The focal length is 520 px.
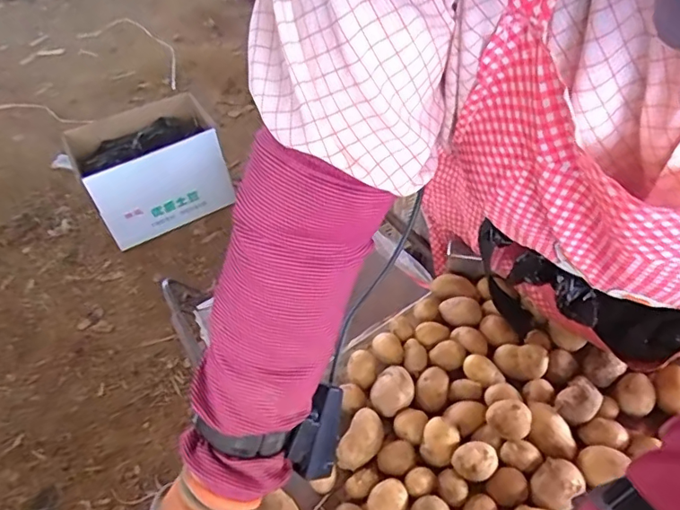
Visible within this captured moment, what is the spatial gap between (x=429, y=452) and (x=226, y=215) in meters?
1.209

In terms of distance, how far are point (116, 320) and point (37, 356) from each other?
192 mm

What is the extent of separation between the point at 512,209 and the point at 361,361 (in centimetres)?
26.0

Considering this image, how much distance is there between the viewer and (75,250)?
144.9cm

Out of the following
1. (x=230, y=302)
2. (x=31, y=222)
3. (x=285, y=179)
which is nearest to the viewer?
(x=285, y=179)

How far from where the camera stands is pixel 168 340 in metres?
1.328

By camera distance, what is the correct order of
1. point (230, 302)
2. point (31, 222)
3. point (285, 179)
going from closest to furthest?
1. point (285, 179)
2. point (230, 302)
3. point (31, 222)

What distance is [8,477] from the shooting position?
109.8 centimetres

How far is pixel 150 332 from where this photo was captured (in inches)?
52.98

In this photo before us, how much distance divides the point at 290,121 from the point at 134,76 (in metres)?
1.708

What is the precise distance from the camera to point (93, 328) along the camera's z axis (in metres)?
1.326

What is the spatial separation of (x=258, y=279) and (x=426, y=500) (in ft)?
0.821

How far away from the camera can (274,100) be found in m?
0.274

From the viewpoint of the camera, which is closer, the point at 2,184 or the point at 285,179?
the point at 285,179

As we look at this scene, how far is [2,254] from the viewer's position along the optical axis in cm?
139.5

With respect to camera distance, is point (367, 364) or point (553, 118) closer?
point (553, 118)

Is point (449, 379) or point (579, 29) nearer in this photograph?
point (579, 29)

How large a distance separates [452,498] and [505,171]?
291mm

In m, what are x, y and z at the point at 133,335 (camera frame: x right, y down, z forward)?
(-0.528, 0.205, 1.331)

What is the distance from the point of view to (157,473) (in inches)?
44.84

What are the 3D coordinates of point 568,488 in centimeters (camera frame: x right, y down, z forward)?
(18.6, 19.0, 42.5)

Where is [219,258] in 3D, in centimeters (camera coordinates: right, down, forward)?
(-34.1, 0.9, 147.1)

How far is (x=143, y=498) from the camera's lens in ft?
3.629
